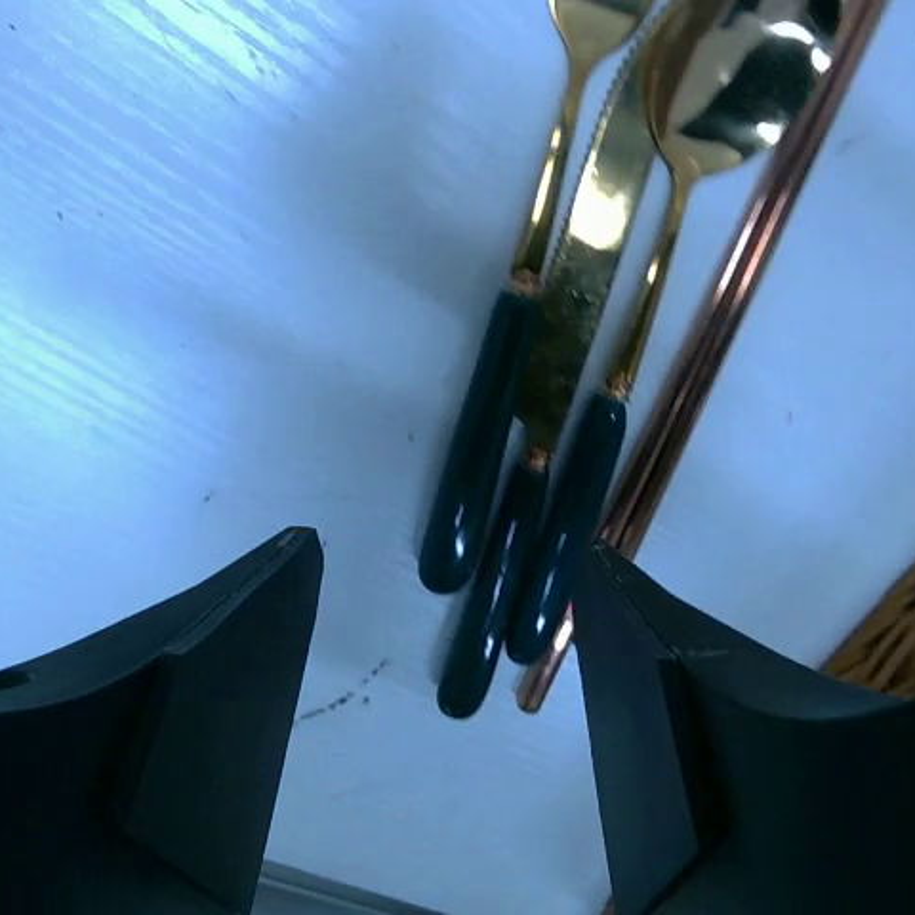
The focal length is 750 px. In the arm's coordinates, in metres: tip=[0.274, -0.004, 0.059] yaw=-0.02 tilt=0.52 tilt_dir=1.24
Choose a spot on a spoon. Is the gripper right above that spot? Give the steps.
Spoon: at (732, 67)
Spot straight below the gripper: (413, 460)
Error right in the image ≈ 0.064 m
Error up in the image ≈ 0.090 m
Image right, in the arm's axes = (cos(yaw), sin(yaw)) = (cos(-0.02), sin(-0.02)) = (1.000, -0.020)
Image up, in the arm's axes = (-sin(yaw), cos(yaw)) = (0.020, 1.000)
Move = error right * image right + error up * image up = 0.064 * (1.000, -0.020) + 0.090 * (0.020, 1.000) = (0.066, 0.089) m
Goal = tip + move = (0.274, -0.004) + (0.066, 0.089) = (0.340, 0.085) m
Distance to move = sqrt(0.066^2 + 0.089^2) = 0.111 m
Lined up (within 0.02 m)? 0.111 >= 0.02, so no
